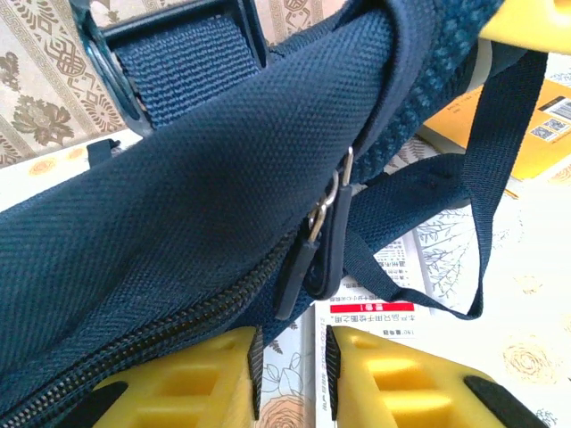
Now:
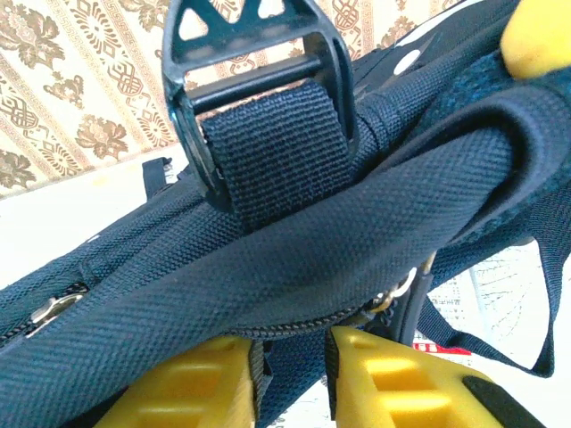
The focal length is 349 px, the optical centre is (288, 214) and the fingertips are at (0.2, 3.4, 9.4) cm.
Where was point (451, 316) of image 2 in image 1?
[396, 276]
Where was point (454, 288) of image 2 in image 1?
[399, 251]
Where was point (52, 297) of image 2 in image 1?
out of view
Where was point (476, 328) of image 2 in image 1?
[419, 286]
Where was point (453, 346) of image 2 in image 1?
[396, 299]
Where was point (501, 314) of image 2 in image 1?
[442, 272]
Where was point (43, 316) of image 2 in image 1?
out of view
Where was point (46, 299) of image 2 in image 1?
out of view
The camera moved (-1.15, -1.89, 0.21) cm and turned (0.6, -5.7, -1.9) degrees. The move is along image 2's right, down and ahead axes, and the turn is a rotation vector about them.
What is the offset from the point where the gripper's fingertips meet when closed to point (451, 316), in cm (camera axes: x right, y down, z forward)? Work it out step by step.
Match in image 1: (396, 276)
Lens distortion: small
Without the rotation = (396, 276) rotated by (-0.6, 5.7, 1.9) degrees = (433, 286)
Shift in y = 286 - 316 = -30 px
Pixels from centre = 286 - 214 = 72 px
Depth = (focal length * move down - pixels from centre * move ahead) / shift = (349 * (-1.89) - 72 * 0.21) / (-30) = (-659.61 - 15.12) / (-30) = -674.73 / (-30) = 22.5 cm
Right of the camera = (x - centre x) * depth / focal length = (451 - 288) * 22.5 / 349 = 10.5 cm
Down from the camera = (y - centre y) * depth / focal length = (316 - 214) * 22.5 / 349 = 6.6 cm
From the fingertips = (right, down, depth) - fingertips = (10.5, 6.6, 22.5) - (0.2, 3.4, 9.4) = (10.3, 3.2, 13.1) cm
Between the fingers? no
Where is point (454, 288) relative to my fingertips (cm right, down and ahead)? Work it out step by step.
Match in image 1: (399, 251)
Lens distortion: small
Without the rotation = (399, 251) rotated by (-0.6, 5.7, 1.9) degrees = (437, 261)
Shift in y = 261 - 288 = -27 px
Pixels from centre = 261 - 214 = 47 px
Depth = (focal length * move down - pixels from centre * move ahead) / shift = (349 * (-1.89) - 47 * 0.21) / (-27) = (-659.61 - 9.87) / (-27) = -669.48 / (-27) = 24.8 cm
Right of the camera = (x - centre x) * depth / focal length = (454 - 288) * 24.8 / 349 = 11.8 cm
Down from the camera = (y - centre y) * depth / focal length = (288 - 214) * 24.8 / 349 = 5.3 cm
From the fingertips = (right, down, depth) - fingertips = (11.8, 5.3, 24.8) - (0.2, 3.4, 9.4) = (11.6, 1.9, 15.4) cm
Between the fingers? no
